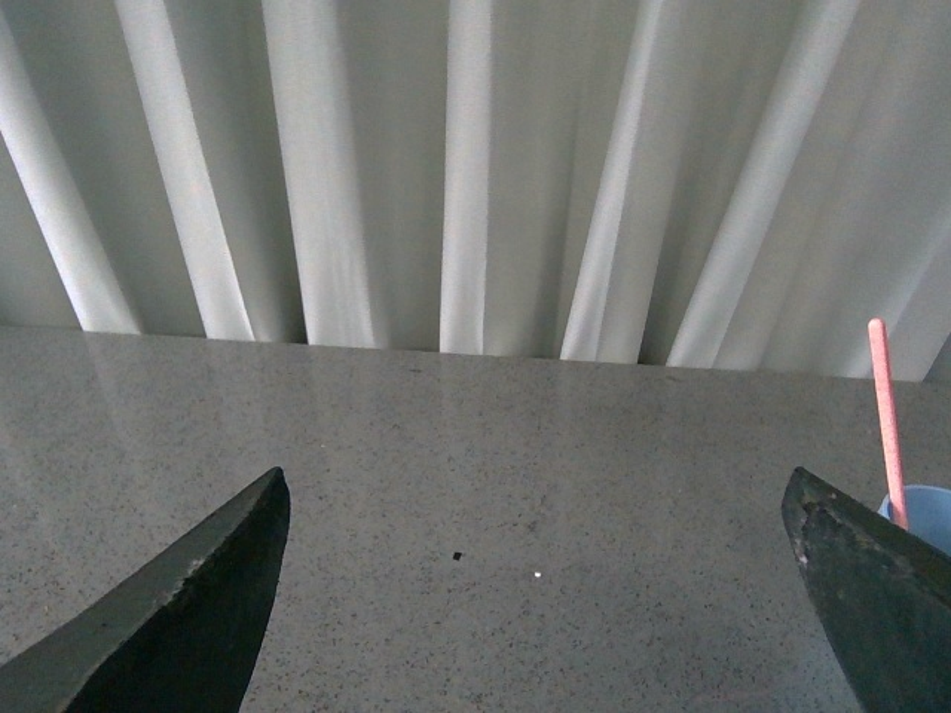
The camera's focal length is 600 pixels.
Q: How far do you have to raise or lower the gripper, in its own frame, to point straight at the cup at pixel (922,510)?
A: The gripper's vertical error to the cup at pixel (922,510), expressed in its own frame, is 0.187 metres down.
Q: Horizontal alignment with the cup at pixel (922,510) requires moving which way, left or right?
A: The cup at pixel (922,510) lies to the gripper's right.
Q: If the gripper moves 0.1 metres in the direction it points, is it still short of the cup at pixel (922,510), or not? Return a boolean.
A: true
